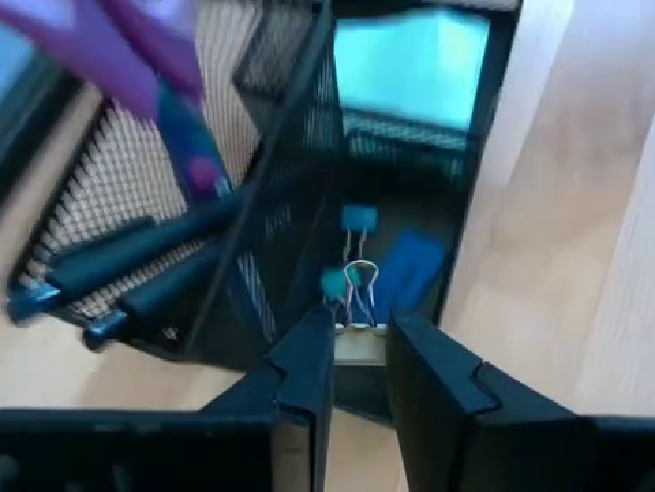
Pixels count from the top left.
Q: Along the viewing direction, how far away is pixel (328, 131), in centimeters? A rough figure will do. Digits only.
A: 17
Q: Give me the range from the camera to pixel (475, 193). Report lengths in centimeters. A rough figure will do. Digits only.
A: 20
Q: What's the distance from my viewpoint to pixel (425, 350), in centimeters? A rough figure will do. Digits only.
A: 8
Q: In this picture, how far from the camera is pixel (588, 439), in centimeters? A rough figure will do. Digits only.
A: 4
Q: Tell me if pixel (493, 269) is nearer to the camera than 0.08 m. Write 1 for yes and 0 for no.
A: 0
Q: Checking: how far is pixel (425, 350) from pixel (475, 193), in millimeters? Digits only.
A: 137
